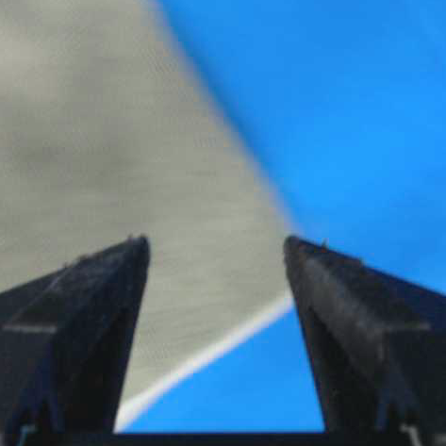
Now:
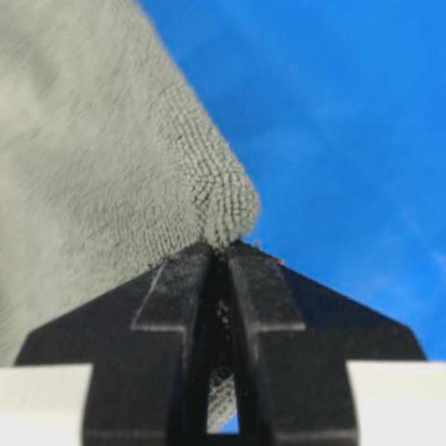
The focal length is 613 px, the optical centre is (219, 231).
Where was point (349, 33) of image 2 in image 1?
out of view
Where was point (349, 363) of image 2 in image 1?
on the gripper
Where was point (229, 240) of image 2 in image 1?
moved
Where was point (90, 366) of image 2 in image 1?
on the gripper
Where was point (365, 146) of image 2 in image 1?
out of view
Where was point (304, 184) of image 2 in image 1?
out of view
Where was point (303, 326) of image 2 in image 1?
on the gripper
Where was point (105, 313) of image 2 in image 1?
on the gripper
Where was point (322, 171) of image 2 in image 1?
out of view
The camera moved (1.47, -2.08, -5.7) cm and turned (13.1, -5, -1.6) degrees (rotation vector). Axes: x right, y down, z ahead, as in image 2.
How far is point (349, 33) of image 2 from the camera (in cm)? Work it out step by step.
Same point in image 1: out of view, so can't triangulate
Estimated depth ≈ 34.9 cm
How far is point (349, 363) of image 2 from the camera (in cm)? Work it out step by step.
Same point in image 1: it moves with the camera, so can't triangulate
Estimated depth ≈ 8.1 cm
